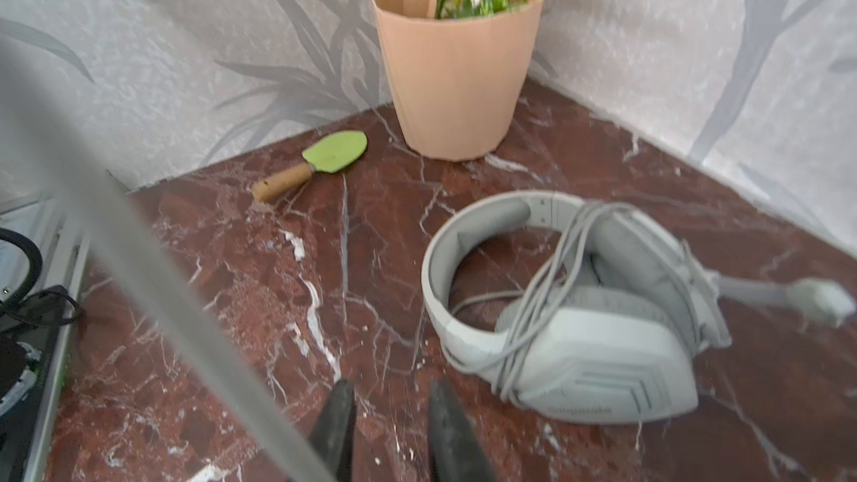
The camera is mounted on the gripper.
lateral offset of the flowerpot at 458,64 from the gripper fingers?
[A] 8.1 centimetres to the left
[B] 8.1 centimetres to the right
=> B
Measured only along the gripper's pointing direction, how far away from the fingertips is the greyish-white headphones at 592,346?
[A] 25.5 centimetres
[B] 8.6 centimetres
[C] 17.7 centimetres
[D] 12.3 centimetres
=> B
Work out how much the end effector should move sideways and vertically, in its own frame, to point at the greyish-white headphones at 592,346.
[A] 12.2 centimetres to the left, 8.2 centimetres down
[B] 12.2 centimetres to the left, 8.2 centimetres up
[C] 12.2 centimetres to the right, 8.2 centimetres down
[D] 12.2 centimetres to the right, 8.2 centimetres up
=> C
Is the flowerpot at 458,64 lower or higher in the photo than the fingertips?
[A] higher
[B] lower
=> A
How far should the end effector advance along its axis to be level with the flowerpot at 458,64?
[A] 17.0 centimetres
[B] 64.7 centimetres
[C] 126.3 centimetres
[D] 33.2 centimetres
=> D
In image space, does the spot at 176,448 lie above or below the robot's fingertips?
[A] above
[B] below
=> B
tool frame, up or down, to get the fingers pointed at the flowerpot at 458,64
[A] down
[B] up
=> B
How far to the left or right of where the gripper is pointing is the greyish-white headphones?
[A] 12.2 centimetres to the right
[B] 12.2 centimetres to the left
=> A
